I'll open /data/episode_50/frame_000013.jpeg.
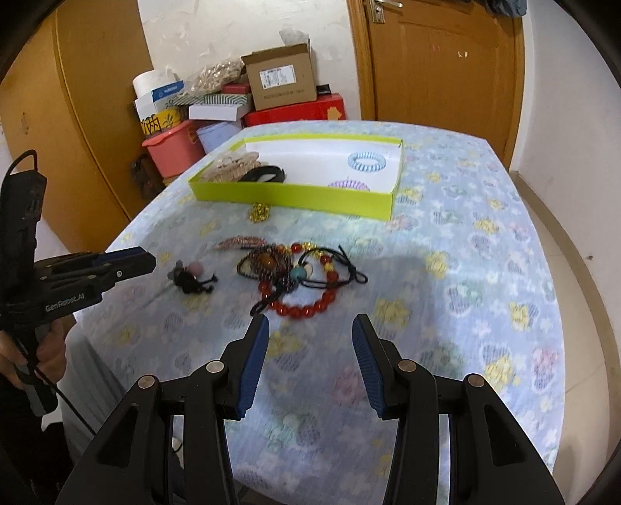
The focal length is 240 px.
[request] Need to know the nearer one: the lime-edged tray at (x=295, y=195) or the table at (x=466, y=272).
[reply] table
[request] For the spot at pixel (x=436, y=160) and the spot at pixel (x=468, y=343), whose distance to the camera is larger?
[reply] spot at pixel (x=436, y=160)
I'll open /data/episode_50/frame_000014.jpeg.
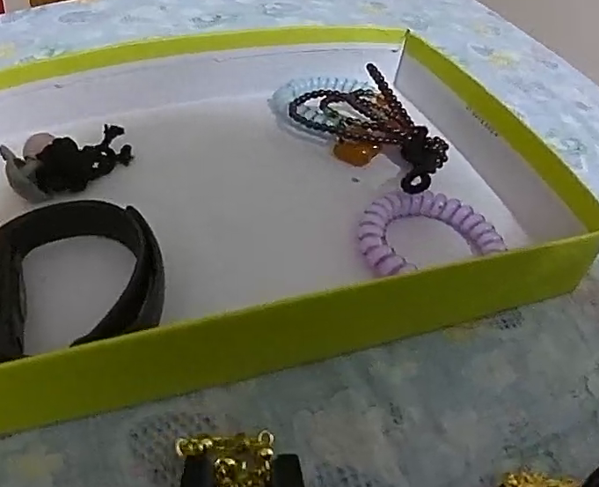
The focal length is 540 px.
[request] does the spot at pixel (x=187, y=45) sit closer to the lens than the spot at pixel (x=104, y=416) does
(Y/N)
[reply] N
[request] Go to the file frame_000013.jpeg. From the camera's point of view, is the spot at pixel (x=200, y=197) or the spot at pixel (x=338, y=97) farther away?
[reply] spot at pixel (x=338, y=97)
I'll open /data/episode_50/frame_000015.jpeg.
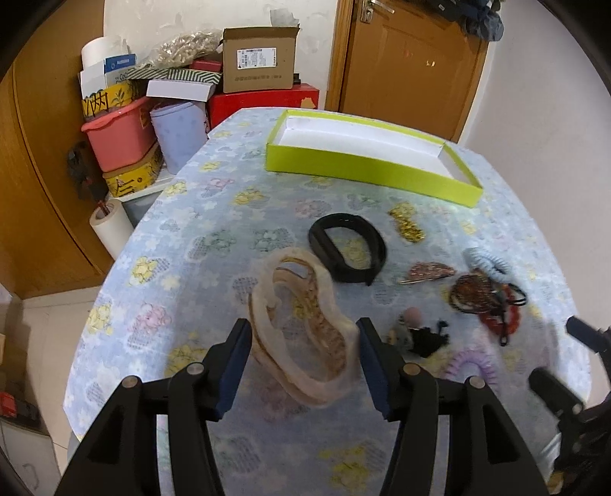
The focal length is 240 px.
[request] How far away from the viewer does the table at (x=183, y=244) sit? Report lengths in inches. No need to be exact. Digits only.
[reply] 7
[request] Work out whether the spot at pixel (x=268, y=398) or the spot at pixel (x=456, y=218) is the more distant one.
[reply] spot at pixel (x=456, y=218)
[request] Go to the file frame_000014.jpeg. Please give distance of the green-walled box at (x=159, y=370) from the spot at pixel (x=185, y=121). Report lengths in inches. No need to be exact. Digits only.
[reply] 5
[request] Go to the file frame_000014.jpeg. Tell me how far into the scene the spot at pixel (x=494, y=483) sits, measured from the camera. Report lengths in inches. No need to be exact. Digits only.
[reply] 5
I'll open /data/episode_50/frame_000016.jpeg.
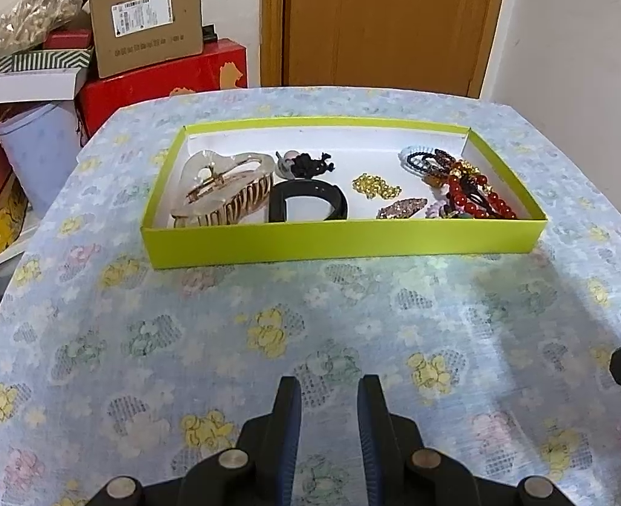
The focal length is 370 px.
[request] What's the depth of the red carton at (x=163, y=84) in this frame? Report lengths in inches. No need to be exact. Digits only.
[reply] 29
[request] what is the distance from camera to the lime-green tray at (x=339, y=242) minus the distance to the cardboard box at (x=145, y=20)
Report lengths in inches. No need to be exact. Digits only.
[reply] -16
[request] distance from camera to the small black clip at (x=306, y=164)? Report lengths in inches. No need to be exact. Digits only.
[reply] 12
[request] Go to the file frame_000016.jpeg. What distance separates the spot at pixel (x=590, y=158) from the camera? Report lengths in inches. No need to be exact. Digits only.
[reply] 41
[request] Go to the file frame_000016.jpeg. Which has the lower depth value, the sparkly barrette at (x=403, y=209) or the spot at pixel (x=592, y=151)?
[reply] sparkly barrette at (x=403, y=209)
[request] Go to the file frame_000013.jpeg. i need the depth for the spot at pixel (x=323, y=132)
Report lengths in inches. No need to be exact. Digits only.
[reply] 17
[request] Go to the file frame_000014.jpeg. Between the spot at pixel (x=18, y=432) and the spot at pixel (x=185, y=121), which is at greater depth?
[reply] spot at pixel (x=185, y=121)
